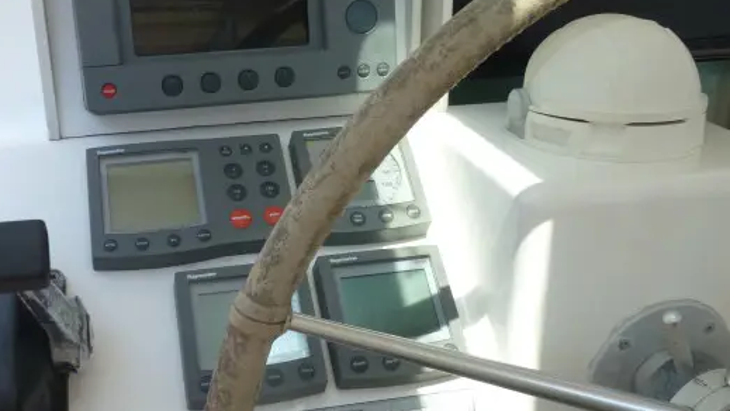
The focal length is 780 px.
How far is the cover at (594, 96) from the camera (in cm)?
71.6
